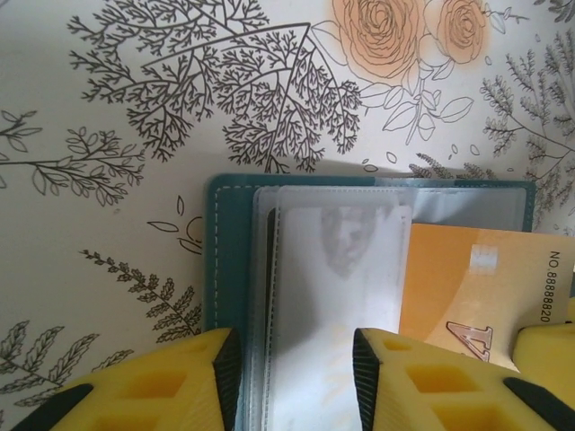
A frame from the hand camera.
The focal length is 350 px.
1. Find the distance between the tan-orange credit card at (467, 287) and the spot at (122, 412). Report lengths in metres.
~0.109 m
2. Find the distance between the teal card holder at (229, 260) and the spot at (505, 89). Report lengths in metres.
~0.142 m
3. Find the distance between the spot at (276, 391) and the spot at (557, 267). Report lengths in metres.
~0.098 m
